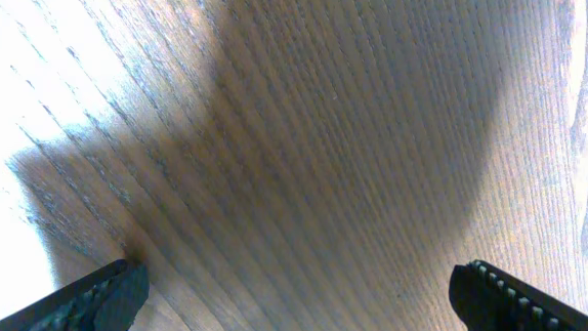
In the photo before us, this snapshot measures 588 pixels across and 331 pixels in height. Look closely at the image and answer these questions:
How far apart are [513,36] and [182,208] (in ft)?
0.447

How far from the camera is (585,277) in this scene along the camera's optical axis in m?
0.215

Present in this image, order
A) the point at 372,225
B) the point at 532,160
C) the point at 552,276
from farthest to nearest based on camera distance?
the point at 552,276, the point at 532,160, the point at 372,225

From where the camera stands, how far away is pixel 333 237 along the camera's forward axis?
0.406ft

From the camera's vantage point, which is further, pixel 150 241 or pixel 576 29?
pixel 576 29

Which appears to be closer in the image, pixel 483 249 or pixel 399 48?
pixel 399 48

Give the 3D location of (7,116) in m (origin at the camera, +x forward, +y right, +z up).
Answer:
(0.077, -0.066, 0.011)

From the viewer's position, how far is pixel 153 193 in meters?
0.094

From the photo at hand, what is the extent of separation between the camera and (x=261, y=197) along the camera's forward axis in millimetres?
108

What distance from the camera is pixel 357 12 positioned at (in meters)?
0.100

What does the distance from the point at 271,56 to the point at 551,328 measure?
0.292ft

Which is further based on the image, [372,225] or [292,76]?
[372,225]

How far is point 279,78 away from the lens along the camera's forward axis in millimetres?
97

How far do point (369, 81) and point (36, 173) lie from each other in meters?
0.097

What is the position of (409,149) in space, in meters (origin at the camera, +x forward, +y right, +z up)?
(0.124, 0.043, 0.006)

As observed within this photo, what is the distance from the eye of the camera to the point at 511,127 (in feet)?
0.464

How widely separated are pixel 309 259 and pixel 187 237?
45 millimetres

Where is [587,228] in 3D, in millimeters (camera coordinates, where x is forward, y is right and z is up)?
(195, 176, -38)

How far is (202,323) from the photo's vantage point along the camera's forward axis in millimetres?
115

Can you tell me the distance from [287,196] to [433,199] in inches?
2.60

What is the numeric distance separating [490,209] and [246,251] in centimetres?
11.6

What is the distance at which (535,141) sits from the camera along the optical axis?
5.94 inches

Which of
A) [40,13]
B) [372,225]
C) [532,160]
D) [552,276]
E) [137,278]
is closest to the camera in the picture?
[40,13]
